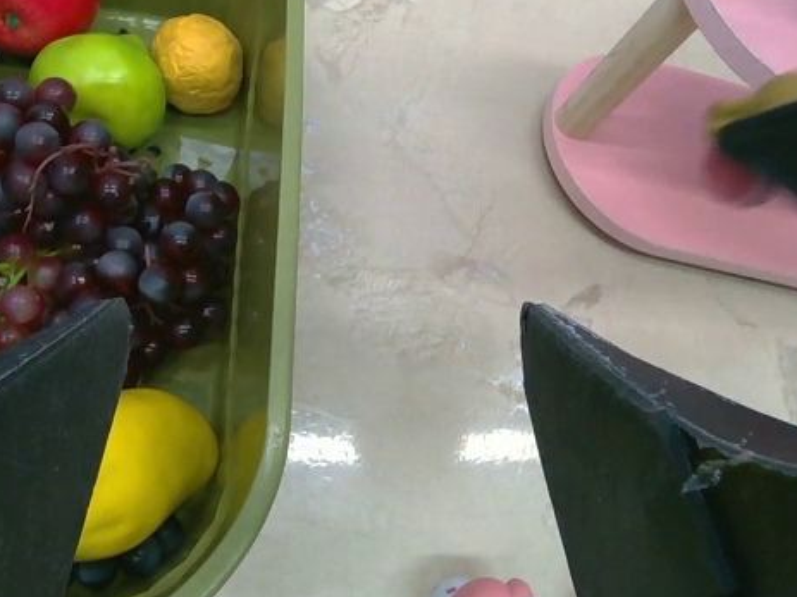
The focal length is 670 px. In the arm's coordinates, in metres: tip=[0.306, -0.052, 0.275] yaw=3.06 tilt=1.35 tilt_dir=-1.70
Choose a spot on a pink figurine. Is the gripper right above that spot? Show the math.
Pink figurine: at (491, 589)
Spot straight below the gripper: (271, 409)
Offset right in the picture ≈ 0.127 m
Offset up in the picture ≈ -0.058 m
Picture right, in the arm's axes = (cos(yaw), sin(yaw)) = (cos(3.06), sin(3.06)) = (-0.997, 0.082)
Picture up, in the arm's axes = (-sin(yaw), cos(yaw)) = (-0.082, -0.997)
Move = offset right × picture right + offset up × picture up = 0.127 × (-0.997, 0.082) + (-0.058) × (-0.082, -0.997) = (-0.122, 0.068) m
Goal = tip + move = (0.306, -0.052) + (-0.122, 0.068) = (0.184, 0.016) m
Distance to move = √((-0.122)² + 0.068²) = 0.140 m
Lined up (within 0.02 m)? 0.140 ≥ 0.02, so no
